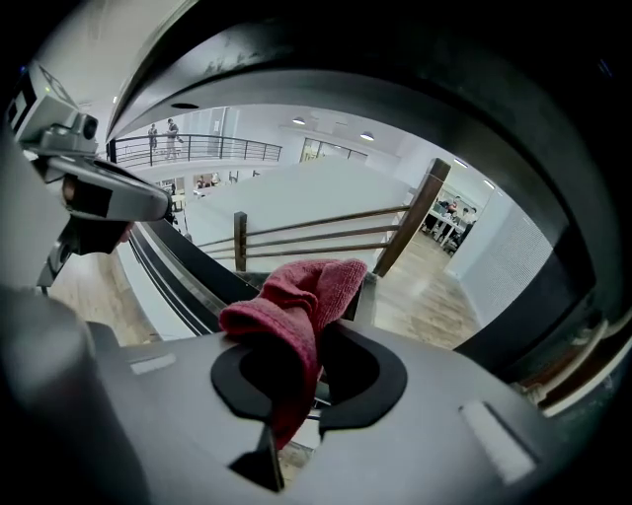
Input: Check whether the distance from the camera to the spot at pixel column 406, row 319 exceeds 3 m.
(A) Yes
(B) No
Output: B
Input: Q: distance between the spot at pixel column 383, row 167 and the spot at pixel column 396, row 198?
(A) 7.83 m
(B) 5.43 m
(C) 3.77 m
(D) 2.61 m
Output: B
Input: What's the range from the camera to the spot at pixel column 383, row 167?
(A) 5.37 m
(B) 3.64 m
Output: A
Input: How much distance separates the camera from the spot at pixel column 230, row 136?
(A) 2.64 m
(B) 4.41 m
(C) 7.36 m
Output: B
